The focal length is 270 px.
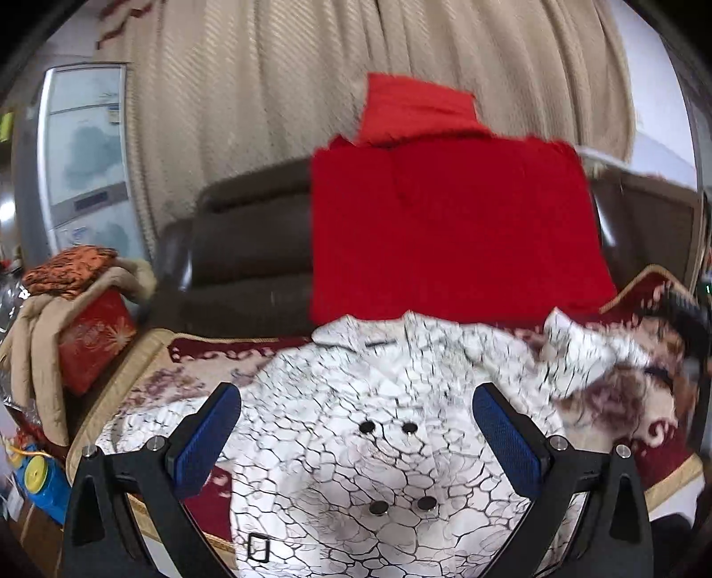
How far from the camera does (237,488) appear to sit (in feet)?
0.859

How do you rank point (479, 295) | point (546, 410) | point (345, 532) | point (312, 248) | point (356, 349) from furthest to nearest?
1. point (312, 248)
2. point (479, 295)
3. point (356, 349)
4. point (546, 410)
5. point (345, 532)

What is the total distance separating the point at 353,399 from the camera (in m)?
0.395

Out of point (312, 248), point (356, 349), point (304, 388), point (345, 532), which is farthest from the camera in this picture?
point (312, 248)

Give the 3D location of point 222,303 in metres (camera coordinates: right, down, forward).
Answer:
(-0.370, -0.008, 0.703)

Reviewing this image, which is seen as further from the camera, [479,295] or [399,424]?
[479,295]

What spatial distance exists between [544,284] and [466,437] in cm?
44.4

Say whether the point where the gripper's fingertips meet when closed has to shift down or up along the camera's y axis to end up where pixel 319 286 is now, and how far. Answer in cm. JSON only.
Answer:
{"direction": "up", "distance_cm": 8.1}

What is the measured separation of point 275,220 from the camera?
2.321 feet

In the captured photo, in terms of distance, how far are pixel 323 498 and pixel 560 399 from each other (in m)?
0.354

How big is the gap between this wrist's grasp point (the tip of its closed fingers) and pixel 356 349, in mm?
349

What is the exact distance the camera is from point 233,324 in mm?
690

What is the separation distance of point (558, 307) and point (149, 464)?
0.722m

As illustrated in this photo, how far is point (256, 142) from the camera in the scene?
82.3 cm

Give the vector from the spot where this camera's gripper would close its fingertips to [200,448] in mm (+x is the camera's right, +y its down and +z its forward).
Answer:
(-51, 12, -60)

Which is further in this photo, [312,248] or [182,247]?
[182,247]

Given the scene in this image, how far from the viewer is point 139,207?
2.874 feet

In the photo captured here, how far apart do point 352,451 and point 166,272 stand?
94.1 cm

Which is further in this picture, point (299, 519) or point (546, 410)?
point (546, 410)

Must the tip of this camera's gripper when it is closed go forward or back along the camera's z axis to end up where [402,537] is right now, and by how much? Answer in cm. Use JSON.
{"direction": "forward", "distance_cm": 8.0}

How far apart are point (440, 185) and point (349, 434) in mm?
601

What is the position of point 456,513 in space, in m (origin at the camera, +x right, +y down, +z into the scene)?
(0.114, 0.234, 0.227)

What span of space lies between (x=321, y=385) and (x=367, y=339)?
0.162 m

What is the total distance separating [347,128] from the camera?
2.632 feet

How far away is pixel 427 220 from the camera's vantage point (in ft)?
2.055

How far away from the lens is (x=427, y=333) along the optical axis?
1.581 ft

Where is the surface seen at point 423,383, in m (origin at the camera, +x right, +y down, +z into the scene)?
(0.106, 0.121, 0.405)
